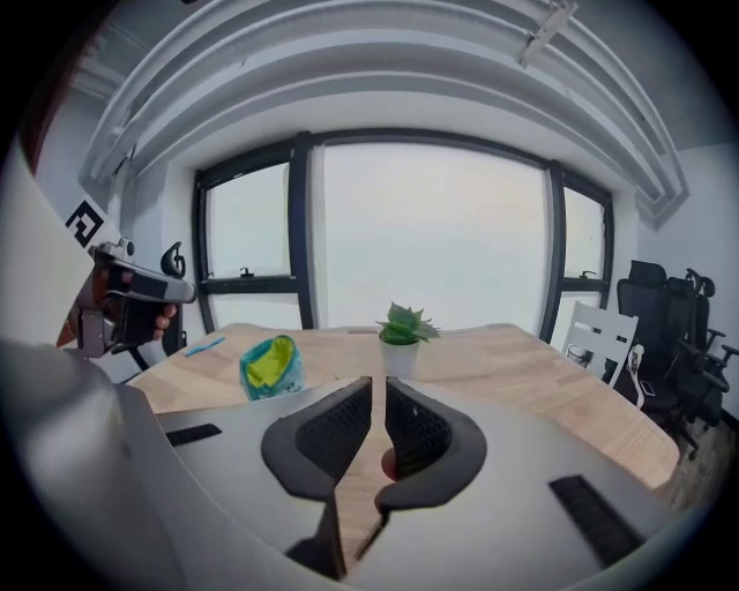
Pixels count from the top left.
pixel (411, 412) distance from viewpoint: 3.1 in
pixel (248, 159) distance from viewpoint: 31.1 in
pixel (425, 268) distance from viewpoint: 39.2 in
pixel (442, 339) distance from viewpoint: 23.5 in
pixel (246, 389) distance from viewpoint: 7.5 in
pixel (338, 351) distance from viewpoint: 21.3 in
